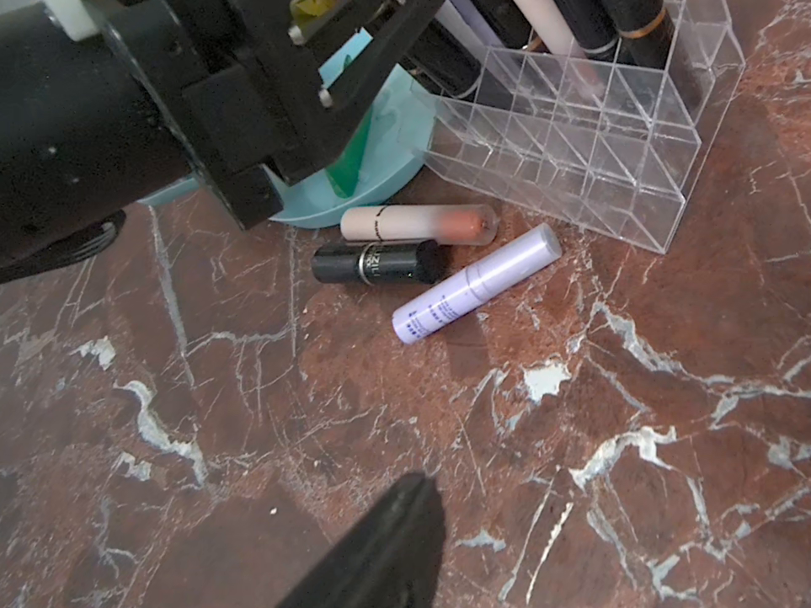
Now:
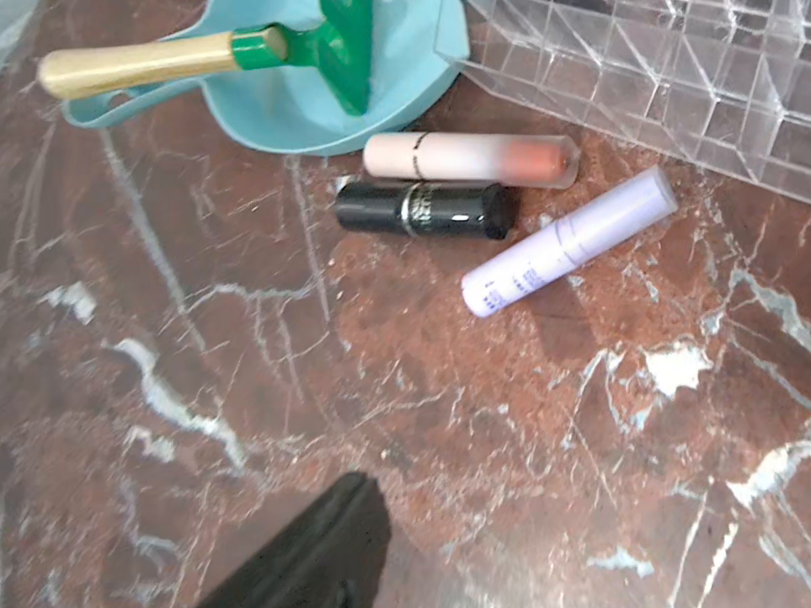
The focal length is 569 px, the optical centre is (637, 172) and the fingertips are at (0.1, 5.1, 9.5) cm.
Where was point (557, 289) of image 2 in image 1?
[467, 322]
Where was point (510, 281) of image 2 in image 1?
[429, 312]
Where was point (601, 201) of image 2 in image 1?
[502, 251]
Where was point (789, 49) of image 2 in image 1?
[641, 139]
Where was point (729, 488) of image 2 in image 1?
[570, 473]
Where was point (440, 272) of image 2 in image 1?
[384, 314]
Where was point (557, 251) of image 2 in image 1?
[465, 288]
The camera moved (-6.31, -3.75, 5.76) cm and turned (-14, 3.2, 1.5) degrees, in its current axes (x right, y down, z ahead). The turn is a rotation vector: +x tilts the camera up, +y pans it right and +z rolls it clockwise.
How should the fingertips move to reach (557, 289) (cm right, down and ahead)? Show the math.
In image 1: (467, 322)
Lens distortion: small
Corrected for the turn = (467, 322) rotated by (14, -3.2, -1.5) degrees = (440, 186)
Shift in x = 440 - 557 = -117 px
Pixels from centre = 440 - 637 = -197 px
Depth = (focal length * move right - pixels from centre * move ahead) / shift = (569 * (-6.31) - (-197) * 5.76) / (-117) = (-3590.39 - (-1134.72)) / (-117) = -2455.67 / (-117) = 21.0 cm
Right of the camera ~ -3.0 cm
Down from the camera ~ 4.0 cm
Offset = (right, down, depth) - fingertips = (-3.0, 4.0, 21.0) - (0.1, 5.1, 9.5) = (-3.1, -1.1, 11.5) cm
Would closing now pinch that exact spot? no
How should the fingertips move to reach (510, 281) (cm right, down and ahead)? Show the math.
In image 1: (429, 312)
Lens distortion: small
Corrected for the turn = (429, 312) rotated by (14, -3.2, -1.5) degrees = (401, 177)
Shift in x = 401 - 510 = -109 px
Pixels from centre = 401 - 637 = -236 px
Depth = (focal length * move right - pixels from centre * move ahead) / shift = (569 * (-6.31) - (-236) * 5.76) / (-109) = (-3590.39 - (-1359.36)) / (-109) = -2231.03 / (-109) = 20.5 cm
Right of the camera ~ -4.6 cm
Down from the camera ~ 3.7 cm
Offset = (right, down, depth) - fingertips = (-4.6, 3.7, 20.5) - (0.1, 5.1, 9.5) = (-4.7, -1.4, 11.0) cm
Would closing now pinch that exact spot? no
